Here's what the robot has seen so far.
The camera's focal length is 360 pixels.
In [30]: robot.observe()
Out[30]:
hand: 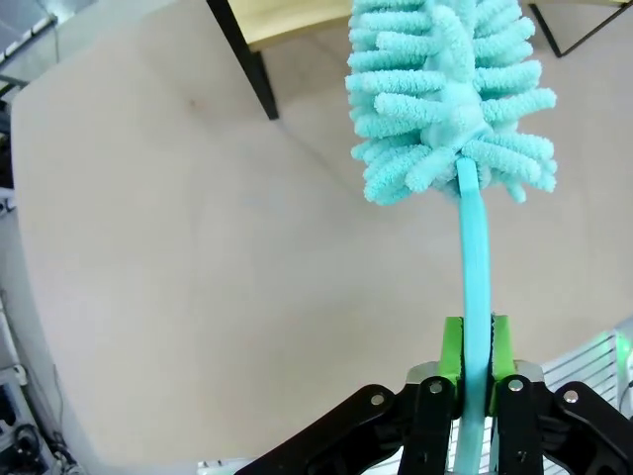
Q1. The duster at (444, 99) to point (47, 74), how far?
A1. 41.2 cm

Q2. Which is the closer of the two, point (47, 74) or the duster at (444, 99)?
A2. the duster at (444, 99)

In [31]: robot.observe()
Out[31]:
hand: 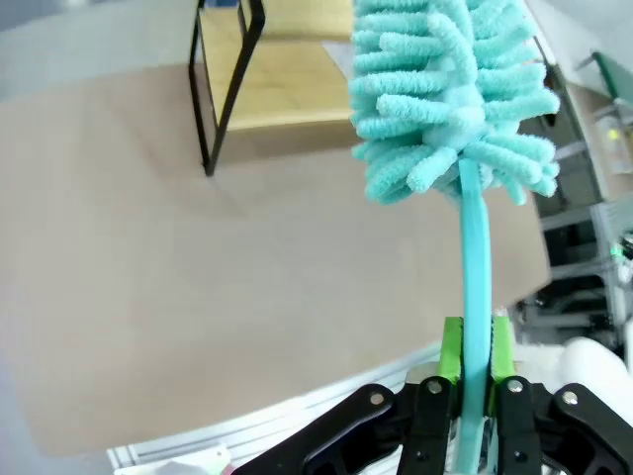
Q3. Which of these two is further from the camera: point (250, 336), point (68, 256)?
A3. point (250, 336)

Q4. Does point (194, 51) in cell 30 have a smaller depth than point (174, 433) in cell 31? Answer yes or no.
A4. yes

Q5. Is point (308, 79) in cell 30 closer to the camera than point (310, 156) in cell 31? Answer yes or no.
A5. yes

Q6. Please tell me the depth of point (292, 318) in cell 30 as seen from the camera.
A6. 34.9 cm

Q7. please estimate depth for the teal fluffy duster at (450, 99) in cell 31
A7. 11.4 cm

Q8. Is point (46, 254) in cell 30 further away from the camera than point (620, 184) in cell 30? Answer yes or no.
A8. no

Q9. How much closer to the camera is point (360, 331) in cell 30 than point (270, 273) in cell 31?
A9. 21.9 cm

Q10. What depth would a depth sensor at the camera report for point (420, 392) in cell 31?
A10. 9.9 cm

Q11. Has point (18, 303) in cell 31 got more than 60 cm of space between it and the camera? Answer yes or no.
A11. no

